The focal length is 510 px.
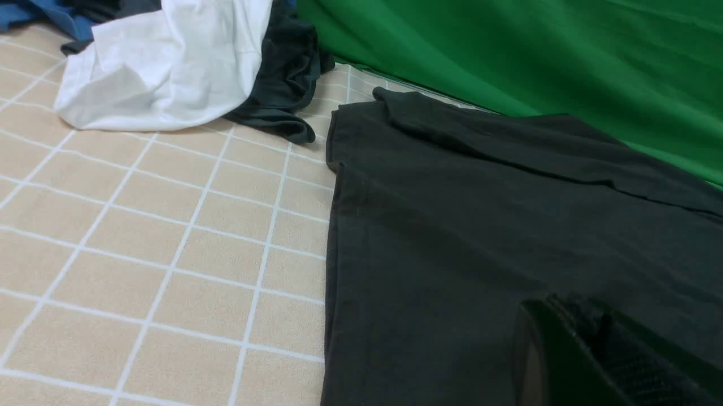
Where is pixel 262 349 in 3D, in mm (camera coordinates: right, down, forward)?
(-51, 72, 261)

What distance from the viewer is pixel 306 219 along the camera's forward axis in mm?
355

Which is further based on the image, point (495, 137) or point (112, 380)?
point (495, 137)

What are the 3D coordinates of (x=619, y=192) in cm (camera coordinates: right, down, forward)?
(28.9, -2.0, 57.9)

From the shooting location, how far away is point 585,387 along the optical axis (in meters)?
0.085

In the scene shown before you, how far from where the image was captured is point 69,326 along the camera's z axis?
0.236m

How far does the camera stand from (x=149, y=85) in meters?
0.383

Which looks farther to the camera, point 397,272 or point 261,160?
point 261,160

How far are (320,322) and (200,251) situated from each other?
0.082 m

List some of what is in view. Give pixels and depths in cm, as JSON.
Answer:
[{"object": "shirt", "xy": [480, 225], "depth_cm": 42.1}]

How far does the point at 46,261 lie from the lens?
0.259m

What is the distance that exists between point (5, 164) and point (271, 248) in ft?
0.533

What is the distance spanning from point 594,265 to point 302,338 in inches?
10.83

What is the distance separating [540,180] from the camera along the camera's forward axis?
0.533 meters

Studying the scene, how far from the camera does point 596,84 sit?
64.6 centimetres

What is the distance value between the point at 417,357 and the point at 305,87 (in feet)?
0.958

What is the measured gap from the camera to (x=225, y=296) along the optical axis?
10.98 inches

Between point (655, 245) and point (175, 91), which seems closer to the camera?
point (175, 91)
